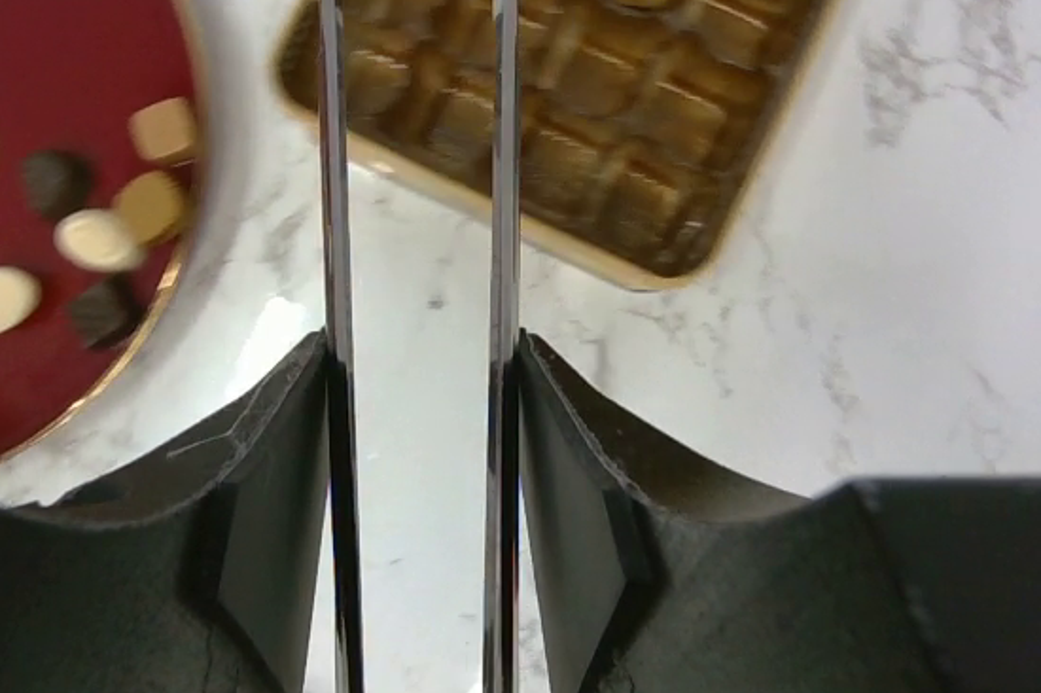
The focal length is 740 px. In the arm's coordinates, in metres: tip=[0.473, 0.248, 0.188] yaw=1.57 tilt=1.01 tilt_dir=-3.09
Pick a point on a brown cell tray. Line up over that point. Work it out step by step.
Brown cell tray: at (655, 105)
Spot straight below the gripper: (462, 354)
Offset right in the picture ≈ 0.084 m
Offset up in the picture ≈ 0.103 m
Picture right, in the arm's axes = (cos(yaw), sin(yaw)) = (cos(1.57), sin(1.57)) = (0.001, 1.000)
Picture up, in the arm's axes = (-sin(yaw), cos(yaw)) = (-1.000, 0.001)
Move = offset right × picture right + offset up × picture up = 0.084 × (0.001, 1.000) + 0.103 × (-1.000, 0.001) = (-0.103, 0.084) m
Target = tip + move = (0.473, 0.248) + (-0.103, 0.084) = (0.370, 0.332) m
Distance to move = √((-0.103)² + 0.084²) = 0.133 m
Lined up to begin with (within 0.02 m)? 0.133 ≥ 0.02, so no
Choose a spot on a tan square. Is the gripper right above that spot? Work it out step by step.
Tan square: at (163, 125)
Spot straight below the gripper: (462, 354)
Offset right in the picture ≈ -0.130 m
Offset up in the picture ≈ 0.101 m
Picture right, in the arm's axes = (cos(yaw), sin(yaw)) = (cos(1.57), sin(1.57)) = (0.001, 1.000)
Picture up, in the arm's axes = (-sin(yaw), cos(yaw)) = (-1.000, 0.001)
Move = offset right × picture right + offset up × picture up = -0.130 × (0.001, 1.000) + 0.101 × (-1.000, 0.001) = (-0.101, -0.130) m
Target = tip + move = (0.473, 0.248) + (-0.101, -0.130) = (0.372, 0.118) m
Distance to move = √((-0.101)² + (-0.130)²) = 0.165 m
Lined up (within 0.02 m)? 0.165 ≥ 0.02, so no
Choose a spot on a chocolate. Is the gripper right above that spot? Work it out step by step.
Chocolate: at (59, 180)
Spot straight below the gripper: (462, 354)
Offset right in the picture ≈ -0.175 m
Offset up in the picture ≈ 0.077 m
Picture right, in the arm's axes = (cos(yaw), sin(yaw)) = (cos(1.57), sin(1.57)) = (0.001, 1.000)
Picture up, in the arm's axes = (-sin(yaw), cos(yaw)) = (-1.000, 0.001)
Move = offset right × picture right + offset up × picture up = -0.175 × (0.001, 1.000) + 0.077 × (-1.000, 0.001) = (-0.077, -0.175) m
Target = tip + move = (0.473, 0.248) + (-0.077, -0.175) = (0.396, 0.073) m
Distance to move = √((-0.077)² + (-0.175)²) = 0.191 m
Lined up (within 0.02 m)? 0.191 ≥ 0.02, so no
